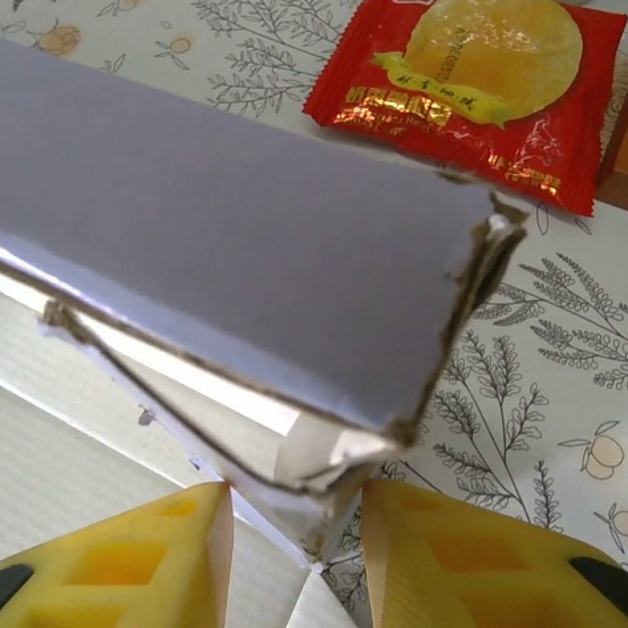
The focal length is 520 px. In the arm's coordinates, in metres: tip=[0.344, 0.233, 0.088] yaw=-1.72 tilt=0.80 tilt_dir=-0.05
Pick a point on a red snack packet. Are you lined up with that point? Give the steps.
Red snack packet: at (468, 90)
Going straight down, the gripper lands at: (319, 503)
Gap right in the picture ≈ 0.059 m
Gap up in the picture ≈ 0.137 m
Picture right, in the arm's axes = (cos(yaw), sin(yaw)) = (cos(-1.72), sin(-1.72)) = (-0.149, -0.989)
Picture up, in the arm's axes = (-sin(yaw), cos(yaw)) = (0.989, -0.149)
Move = gap right × picture right + gap up × picture up = 0.059 × (-0.149, -0.989) + 0.137 × (0.989, -0.149) = (0.127, -0.079) m
Goal = tip + move = (0.344, 0.233) + (0.127, -0.079) = (0.471, 0.154) m
Length of the move = √(0.127² + (-0.079)²) = 0.150 m
Lined up (within 0.02 m)? 0.150 ≥ 0.02, so no
